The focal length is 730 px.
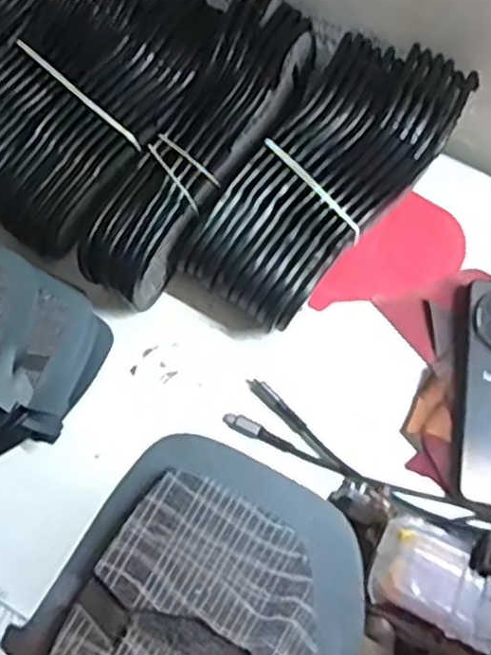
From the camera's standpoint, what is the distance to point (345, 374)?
21.50 inches

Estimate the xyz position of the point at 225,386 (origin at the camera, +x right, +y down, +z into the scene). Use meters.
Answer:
(-0.015, 0.040, 0.532)

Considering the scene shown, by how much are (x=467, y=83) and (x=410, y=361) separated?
213 mm

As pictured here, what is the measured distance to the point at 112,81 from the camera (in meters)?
0.519

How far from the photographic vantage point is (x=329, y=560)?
0.258 metres

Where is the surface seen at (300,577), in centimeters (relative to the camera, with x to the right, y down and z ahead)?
(1.8, 8.3, 25.6)

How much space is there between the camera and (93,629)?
0.251 meters

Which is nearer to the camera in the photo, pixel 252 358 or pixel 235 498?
pixel 235 498

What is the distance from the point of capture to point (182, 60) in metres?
0.518

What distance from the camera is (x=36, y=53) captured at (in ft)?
1.752

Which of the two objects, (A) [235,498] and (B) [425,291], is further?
(B) [425,291]

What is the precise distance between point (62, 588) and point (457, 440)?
13.25 inches

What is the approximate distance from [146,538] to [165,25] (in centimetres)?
40.4

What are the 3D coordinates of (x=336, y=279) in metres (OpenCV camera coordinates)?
(0.070, -0.040, 0.565)

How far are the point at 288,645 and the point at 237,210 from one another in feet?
1.054

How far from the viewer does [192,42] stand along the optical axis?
52.0 centimetres

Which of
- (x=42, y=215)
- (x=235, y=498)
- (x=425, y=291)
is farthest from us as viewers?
(x=425, y=291)

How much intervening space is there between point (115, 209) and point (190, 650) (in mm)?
322

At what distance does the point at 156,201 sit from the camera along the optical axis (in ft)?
1.659

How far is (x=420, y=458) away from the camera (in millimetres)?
529

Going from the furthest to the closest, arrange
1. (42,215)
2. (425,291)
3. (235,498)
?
(425,291) → (42,215) → (235,498)

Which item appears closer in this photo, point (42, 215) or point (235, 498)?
point (235, 498)

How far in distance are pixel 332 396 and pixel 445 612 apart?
23.0cm
